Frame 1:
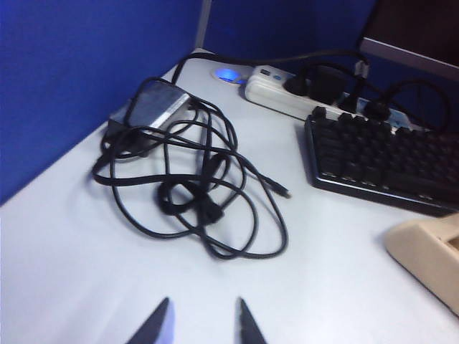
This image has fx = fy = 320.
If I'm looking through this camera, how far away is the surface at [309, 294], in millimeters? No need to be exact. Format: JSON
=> {"result_mm": 258}
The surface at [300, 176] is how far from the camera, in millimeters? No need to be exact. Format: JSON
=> {"result_mm": 384}
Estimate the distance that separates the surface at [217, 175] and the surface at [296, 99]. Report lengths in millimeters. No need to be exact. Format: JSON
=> {"result_mm": 215}
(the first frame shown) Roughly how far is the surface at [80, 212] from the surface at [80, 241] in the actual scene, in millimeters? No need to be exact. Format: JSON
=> {"result_mm": 29}
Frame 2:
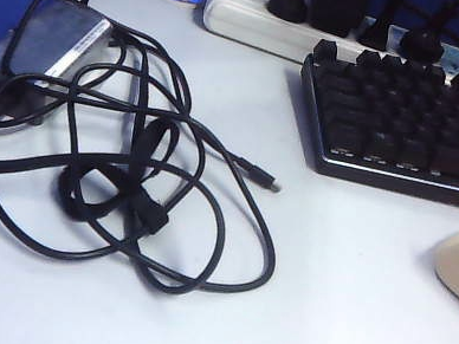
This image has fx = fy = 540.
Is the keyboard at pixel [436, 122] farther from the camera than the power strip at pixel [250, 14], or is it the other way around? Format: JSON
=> {"result": "power strip"}
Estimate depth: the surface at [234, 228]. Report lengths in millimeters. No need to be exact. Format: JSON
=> {"result_mm": 310}
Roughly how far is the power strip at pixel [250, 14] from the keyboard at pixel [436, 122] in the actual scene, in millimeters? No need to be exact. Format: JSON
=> {"result_mm": 188}
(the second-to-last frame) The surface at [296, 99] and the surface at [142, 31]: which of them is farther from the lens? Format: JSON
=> {"result": "surface at [296, 99]"}
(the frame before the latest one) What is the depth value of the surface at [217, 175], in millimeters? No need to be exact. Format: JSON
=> {"result_mm": 340}
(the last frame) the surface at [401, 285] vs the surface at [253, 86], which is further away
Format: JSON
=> {"result": "surface at [253, 86]"}
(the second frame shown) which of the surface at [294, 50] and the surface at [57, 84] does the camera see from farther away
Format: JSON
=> {"result": "surface at [294, 50]"}
